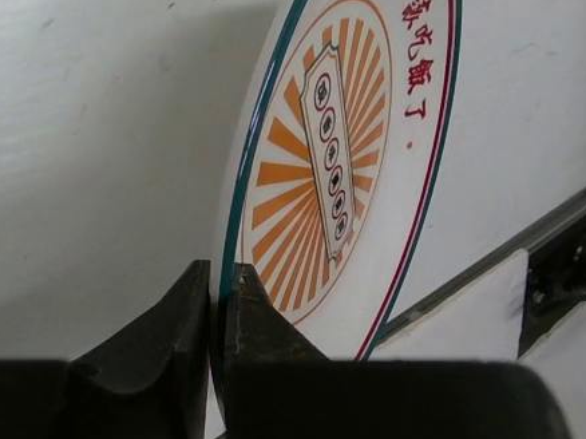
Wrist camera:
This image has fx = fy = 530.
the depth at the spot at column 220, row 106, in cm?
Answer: around 24.0 centimeters
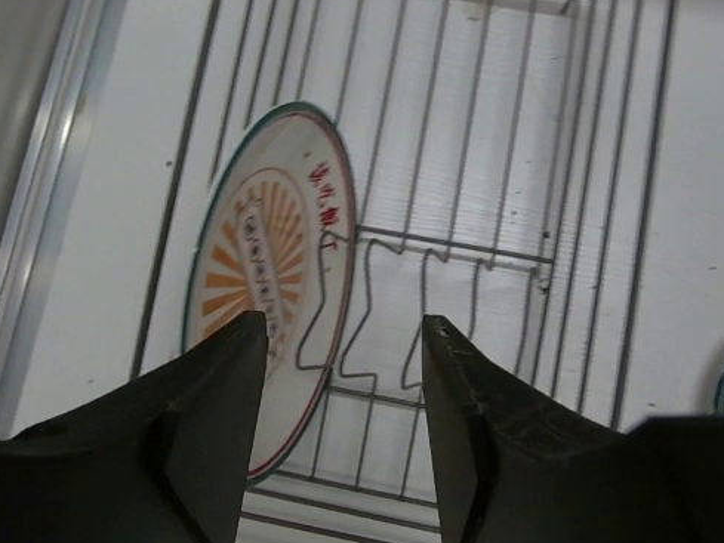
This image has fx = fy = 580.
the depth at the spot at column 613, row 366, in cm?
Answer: around 40.1 centimeters
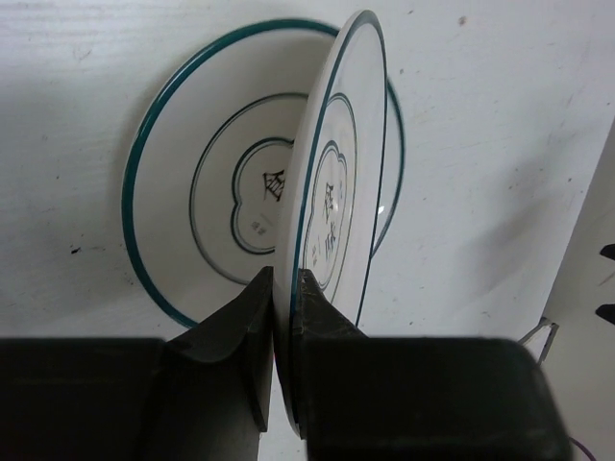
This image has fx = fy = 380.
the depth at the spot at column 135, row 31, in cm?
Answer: around 15.2 centimeters
